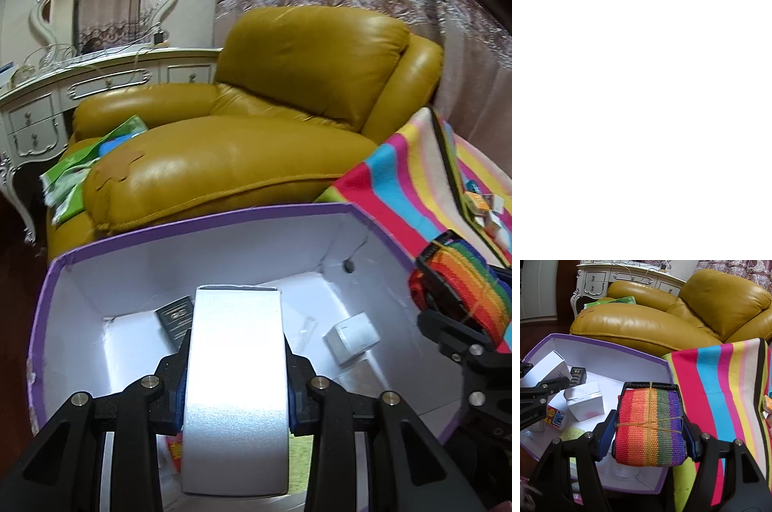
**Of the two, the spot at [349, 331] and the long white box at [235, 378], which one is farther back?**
The spot at [349, 331].

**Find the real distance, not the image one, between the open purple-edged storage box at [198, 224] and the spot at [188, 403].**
Roughly 6.1 inches.

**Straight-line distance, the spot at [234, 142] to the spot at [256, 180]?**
Roughly 2.1 inches.

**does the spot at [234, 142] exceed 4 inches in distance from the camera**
Yes.

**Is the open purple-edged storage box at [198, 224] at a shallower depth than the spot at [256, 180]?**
Yes.

